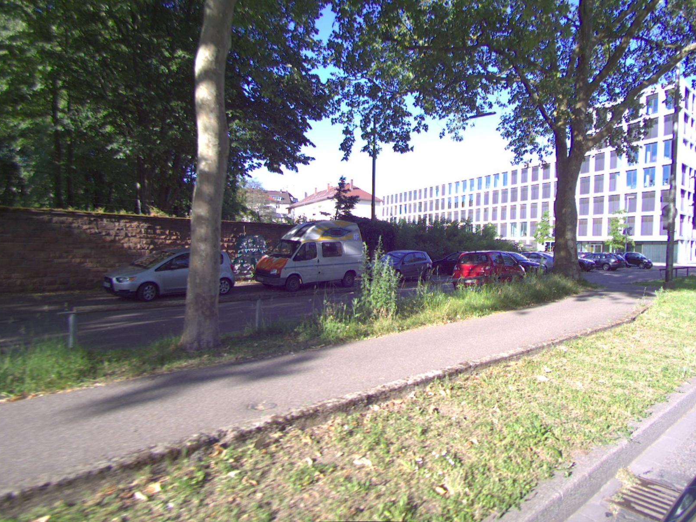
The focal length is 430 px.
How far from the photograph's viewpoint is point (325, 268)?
1705 cm

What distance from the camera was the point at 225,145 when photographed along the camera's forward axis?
5748 mm

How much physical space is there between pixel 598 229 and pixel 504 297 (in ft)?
229

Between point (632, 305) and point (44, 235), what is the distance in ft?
54.1

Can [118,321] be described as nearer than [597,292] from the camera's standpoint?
Yes

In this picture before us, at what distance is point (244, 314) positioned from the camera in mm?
10155

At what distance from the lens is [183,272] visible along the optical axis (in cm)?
1379

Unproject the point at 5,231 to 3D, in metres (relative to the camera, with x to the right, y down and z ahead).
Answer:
(-10.09, -0.85, 13.18)

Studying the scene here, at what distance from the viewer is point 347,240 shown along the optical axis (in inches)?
702

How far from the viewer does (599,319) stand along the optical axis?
766 cm

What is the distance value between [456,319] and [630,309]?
3.61m

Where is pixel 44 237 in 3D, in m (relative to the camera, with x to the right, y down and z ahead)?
(-9.37, -0.69, 13.76)

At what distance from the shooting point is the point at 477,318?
7987 mm

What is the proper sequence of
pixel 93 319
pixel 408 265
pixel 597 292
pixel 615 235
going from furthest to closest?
1. pixel 615 235
2. pixel 408 265
3. pixel 597 292
4. pixel 93 319

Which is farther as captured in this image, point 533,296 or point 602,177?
point 602,177

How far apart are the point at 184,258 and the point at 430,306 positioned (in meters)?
9.63

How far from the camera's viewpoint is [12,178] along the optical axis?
3177cm

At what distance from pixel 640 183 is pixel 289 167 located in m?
64.6

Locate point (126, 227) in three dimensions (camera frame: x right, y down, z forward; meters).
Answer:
(-7.62, -1.11, 15.20)

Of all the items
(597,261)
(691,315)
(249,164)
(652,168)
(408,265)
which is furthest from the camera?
(652,168)

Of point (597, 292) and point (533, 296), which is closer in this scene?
point (533, 296)

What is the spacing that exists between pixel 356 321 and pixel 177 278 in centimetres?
854

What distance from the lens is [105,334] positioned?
780 cm
